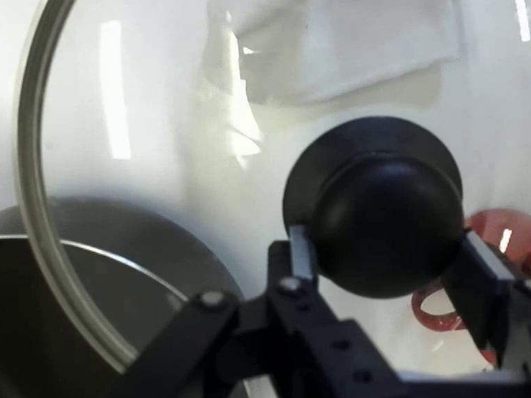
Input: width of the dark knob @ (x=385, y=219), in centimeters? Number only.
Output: 5.1
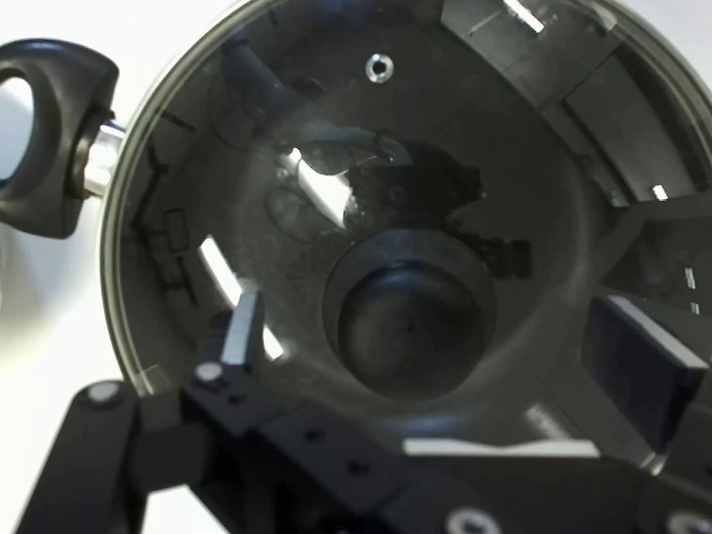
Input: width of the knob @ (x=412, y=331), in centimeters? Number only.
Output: 5.5
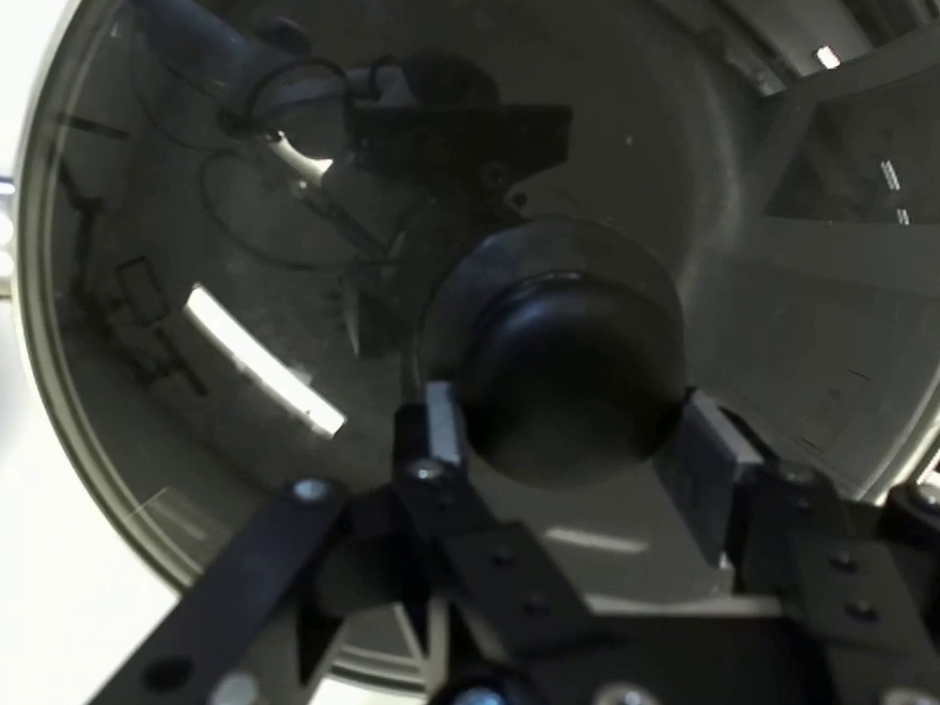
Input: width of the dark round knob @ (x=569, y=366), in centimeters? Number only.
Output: 4.5
